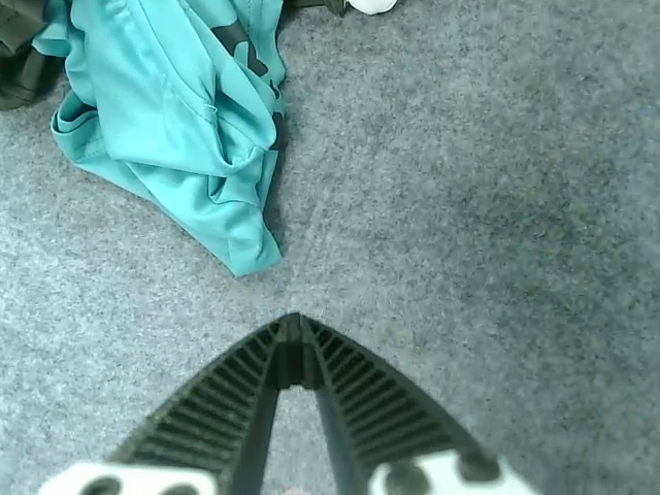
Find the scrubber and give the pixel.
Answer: I don't see a scrubber.
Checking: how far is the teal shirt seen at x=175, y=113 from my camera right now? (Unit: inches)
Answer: 9.1 inches
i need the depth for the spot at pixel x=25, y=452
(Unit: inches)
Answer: 10.9 inches
